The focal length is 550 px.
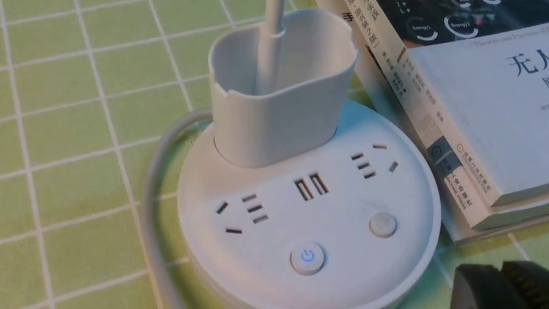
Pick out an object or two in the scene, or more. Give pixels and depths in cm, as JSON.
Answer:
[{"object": "plain button", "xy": [381, 224], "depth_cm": 27.0}, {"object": "power button", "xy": [307, 257], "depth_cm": 25.8}]

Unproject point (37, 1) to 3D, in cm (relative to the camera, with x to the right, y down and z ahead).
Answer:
(-16.6, -10.7, 39.7)

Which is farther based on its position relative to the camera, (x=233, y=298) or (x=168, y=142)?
(x=168, y=142)

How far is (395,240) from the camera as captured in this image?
268 mm

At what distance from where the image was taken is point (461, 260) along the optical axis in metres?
0.296

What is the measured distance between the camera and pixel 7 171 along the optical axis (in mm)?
318

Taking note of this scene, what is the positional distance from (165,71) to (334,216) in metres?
0.163

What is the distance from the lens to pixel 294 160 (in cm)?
29.1

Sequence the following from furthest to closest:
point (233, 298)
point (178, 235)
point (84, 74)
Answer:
point (84, 74) → point (178, 235) → point (233, 298)

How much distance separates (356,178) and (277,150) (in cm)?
4.5

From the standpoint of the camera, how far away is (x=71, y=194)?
31.2 cm

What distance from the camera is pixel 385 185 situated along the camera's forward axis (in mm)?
286

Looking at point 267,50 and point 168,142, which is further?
point 168,142

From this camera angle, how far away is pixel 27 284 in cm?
28.2

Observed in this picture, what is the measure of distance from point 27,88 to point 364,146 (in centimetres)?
21.4

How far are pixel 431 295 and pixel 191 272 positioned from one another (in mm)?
125

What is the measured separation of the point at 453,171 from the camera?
0.297 meters

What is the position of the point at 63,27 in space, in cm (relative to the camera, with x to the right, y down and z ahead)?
(-14.4, -8.6, 38.5)
